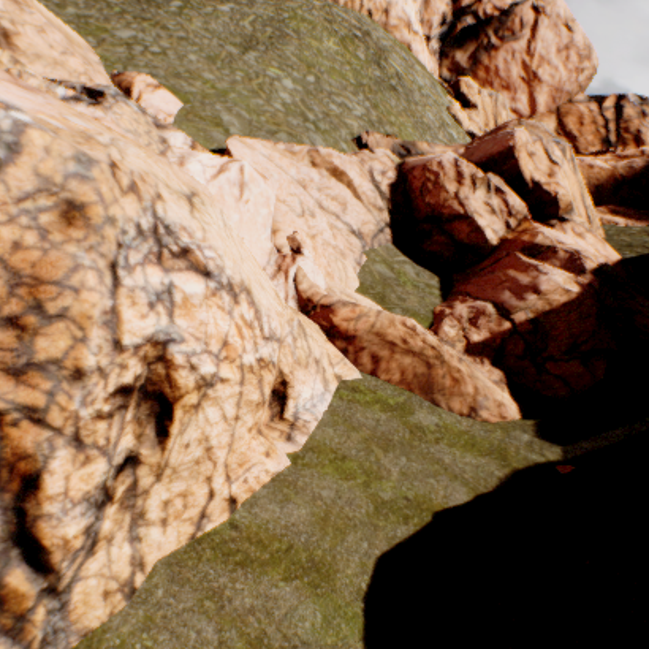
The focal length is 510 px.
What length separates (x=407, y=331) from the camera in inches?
648

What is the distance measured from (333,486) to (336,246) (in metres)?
12.2

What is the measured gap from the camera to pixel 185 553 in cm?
959

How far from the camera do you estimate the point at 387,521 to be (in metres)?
11.3

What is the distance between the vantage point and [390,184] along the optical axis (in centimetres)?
2571

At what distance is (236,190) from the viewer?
15.8 metres

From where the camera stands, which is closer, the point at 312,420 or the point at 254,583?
the point at 254,583

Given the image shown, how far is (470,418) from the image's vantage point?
15.1m

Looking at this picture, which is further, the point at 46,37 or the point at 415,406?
the point at 46,37

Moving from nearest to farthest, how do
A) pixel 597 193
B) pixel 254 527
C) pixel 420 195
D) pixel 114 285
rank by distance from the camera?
pixel 114 285
pixel 254 527
pixel 420 195
pixel 597 193

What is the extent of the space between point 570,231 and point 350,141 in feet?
42.9

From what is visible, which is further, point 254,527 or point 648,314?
point 648,314

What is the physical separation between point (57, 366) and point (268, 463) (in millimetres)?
5687

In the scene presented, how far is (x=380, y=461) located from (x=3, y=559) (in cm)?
849

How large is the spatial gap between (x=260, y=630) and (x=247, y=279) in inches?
261

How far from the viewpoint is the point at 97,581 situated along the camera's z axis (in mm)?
8136

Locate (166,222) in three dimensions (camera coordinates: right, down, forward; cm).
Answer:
(-260, -164, 872)

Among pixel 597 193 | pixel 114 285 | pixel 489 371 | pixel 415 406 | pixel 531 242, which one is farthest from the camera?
pixel 597 193

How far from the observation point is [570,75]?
221 feet

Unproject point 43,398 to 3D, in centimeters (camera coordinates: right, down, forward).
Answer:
(-376, 102, 686)

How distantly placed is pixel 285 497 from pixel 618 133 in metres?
70.6

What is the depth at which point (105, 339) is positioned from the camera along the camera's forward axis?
24.7ft

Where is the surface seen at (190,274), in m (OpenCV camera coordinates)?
(-2.29, -0.81, 8.92)
